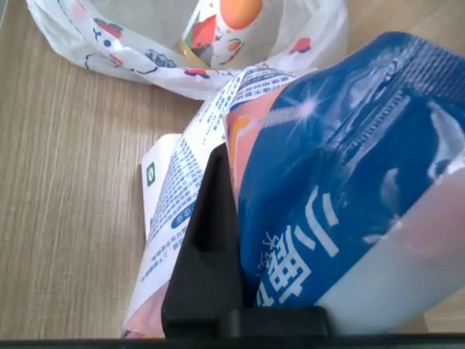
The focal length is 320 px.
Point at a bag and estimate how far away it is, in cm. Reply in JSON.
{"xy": [138, 35], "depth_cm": 34.6}
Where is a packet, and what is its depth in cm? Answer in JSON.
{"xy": [379, 149], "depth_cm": 4.8}
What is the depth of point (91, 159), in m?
0.271
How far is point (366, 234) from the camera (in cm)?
5.1
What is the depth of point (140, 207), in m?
0.276
